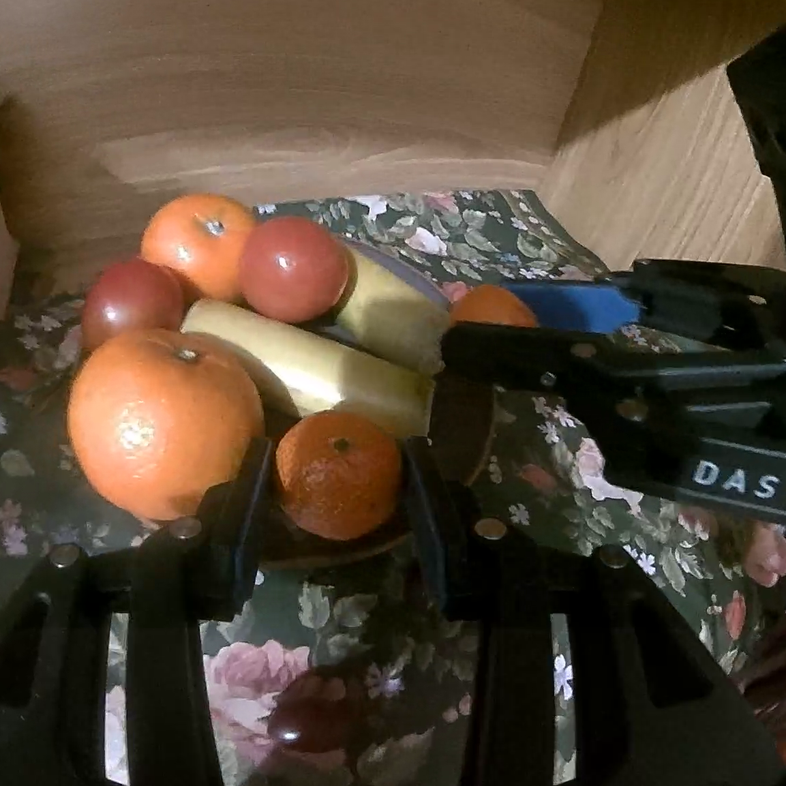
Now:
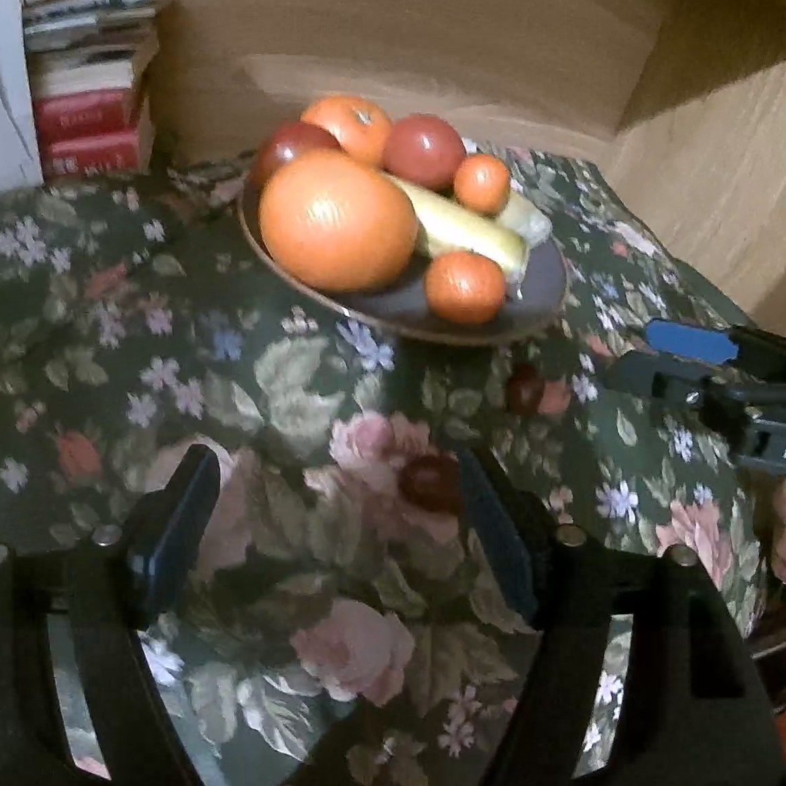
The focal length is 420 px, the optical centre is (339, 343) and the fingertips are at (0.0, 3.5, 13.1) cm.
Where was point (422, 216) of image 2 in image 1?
[281, 374]
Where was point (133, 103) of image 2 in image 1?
out of view
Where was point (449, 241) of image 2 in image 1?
[320, 396]
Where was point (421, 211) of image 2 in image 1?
[279, 368]
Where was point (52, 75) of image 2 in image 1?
out of view
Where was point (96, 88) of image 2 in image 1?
out of view
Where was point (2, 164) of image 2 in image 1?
out of view
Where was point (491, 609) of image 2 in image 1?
out of view
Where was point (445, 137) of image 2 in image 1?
[310, 250]
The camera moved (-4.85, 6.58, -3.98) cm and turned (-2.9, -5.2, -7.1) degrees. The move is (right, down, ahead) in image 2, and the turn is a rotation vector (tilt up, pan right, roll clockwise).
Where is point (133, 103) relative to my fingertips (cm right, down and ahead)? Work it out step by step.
Match in image 1: out of view, so can't triangulate
Depth ≈ 20.6 cm
Right of the camera ≈ -12.7 cm
Down from the camera ≈ -14.8 cm
From the fingertips = (right, down, depth) - fingertips = (-12.7, -14.8, 20.6) - (0.0, 3.5, 13.1) = (-12.7, -18.3, 7.5) cm
Is that point where the fingertips would close? no
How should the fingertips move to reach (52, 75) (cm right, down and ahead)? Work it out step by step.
Match in image 1: out of view, so can't triangulate
Depth ≈ 15.6 cm
Right of the camera ≈ -16.1 cm
Down from the camera ≈ -14.9 cm
From the fingertips = (right, down, depth) - fingertips = (-16.1, -14.9, 15.6) - (0.0, 3.5, 13.1) = (-16.1, -18.4, 2.5) cm
Is that point where the fingertips would close? no
